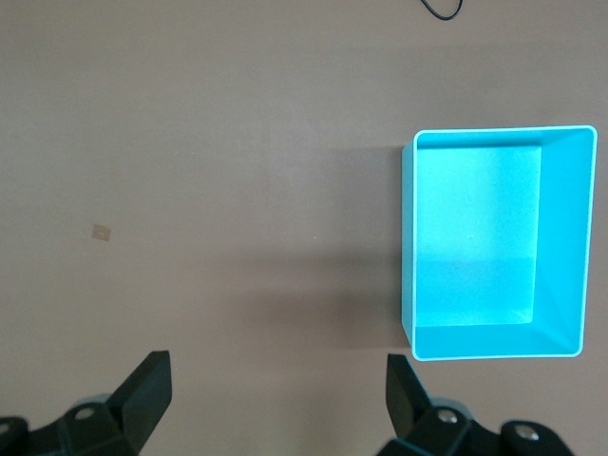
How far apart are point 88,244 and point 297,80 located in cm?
43.6

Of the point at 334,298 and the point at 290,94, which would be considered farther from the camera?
the point at 334,298

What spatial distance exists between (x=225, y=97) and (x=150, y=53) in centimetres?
13.5

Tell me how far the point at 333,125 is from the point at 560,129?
31.0cm

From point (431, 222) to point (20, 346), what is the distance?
2.397ft

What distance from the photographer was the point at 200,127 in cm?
58.2

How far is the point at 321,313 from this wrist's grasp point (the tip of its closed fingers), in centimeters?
46.0

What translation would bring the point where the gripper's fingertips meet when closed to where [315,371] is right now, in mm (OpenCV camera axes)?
(27, 184, 464)

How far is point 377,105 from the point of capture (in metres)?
0.574

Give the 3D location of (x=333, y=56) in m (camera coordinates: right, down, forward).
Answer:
(0.043, -0.268, 0.566)

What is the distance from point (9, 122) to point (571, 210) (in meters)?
0.870

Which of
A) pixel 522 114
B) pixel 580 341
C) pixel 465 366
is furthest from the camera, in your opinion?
pixel 465 366

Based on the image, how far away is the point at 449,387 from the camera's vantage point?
0.626 metres

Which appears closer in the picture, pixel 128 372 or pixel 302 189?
pixel 302 189

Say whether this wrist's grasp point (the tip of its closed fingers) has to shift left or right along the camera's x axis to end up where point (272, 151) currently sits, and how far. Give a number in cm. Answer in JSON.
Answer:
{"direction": "left", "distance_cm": 4.4}

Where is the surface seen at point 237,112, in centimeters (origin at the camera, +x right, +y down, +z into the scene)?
(-10.8, -18.4, 57.9)

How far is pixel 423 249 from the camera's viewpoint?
59.9 centimetres

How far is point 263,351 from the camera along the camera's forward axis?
62.5 centimetres

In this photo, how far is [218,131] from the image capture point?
0.583 m

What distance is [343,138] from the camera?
22.87 inches

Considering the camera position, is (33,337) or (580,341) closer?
(580,341)

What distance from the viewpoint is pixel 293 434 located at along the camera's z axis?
0.642 metres

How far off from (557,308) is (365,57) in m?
0.482

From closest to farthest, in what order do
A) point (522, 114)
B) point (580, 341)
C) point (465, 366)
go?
point (580, 341)
point (522, 114)
point (465, 366)

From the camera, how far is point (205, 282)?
61.3 cm

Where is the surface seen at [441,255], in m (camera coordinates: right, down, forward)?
(0.220, 0.042, 0.599)

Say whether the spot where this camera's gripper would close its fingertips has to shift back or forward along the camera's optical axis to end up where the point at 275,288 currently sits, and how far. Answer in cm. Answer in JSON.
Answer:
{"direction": "forward", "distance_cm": 44.8}
